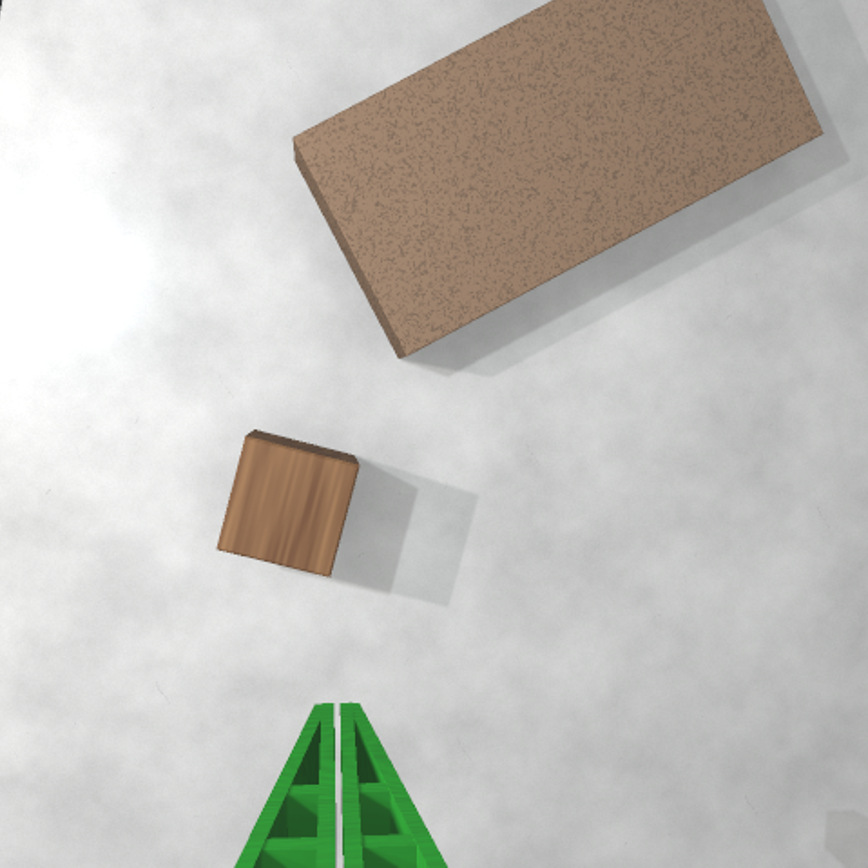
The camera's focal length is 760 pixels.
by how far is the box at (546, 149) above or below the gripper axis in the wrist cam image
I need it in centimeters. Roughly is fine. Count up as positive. +16
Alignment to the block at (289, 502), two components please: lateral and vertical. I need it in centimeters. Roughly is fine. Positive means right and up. (-2, +0)
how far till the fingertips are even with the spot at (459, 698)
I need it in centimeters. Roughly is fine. 26
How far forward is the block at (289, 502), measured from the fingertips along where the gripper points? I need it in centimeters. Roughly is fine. 21
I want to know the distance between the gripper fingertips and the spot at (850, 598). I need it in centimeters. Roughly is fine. 39
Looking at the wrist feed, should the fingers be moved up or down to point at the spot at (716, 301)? up
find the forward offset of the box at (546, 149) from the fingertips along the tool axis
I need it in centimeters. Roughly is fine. 23
